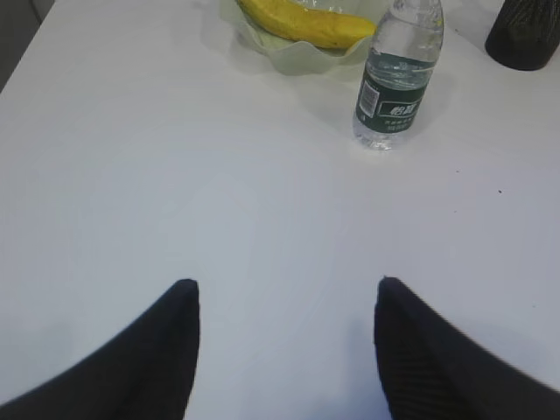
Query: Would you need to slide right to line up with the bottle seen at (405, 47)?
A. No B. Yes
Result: B.
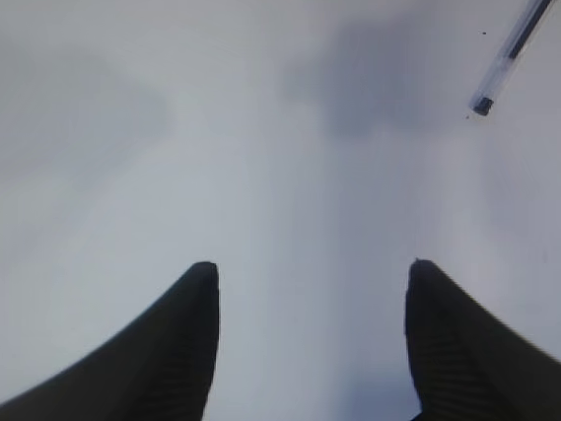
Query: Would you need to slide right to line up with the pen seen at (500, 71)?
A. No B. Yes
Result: B.
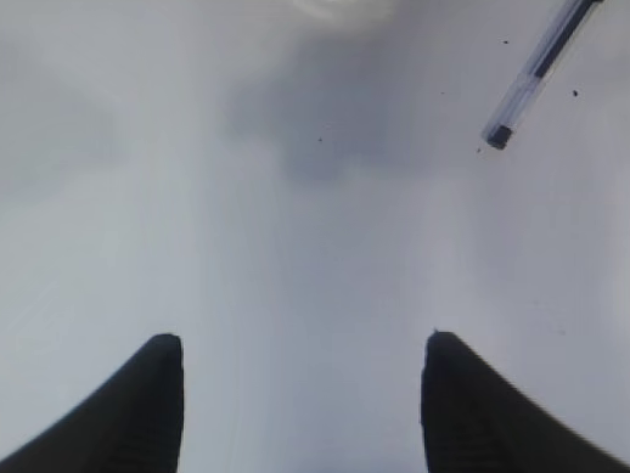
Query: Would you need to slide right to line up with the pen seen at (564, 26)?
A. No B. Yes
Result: B.
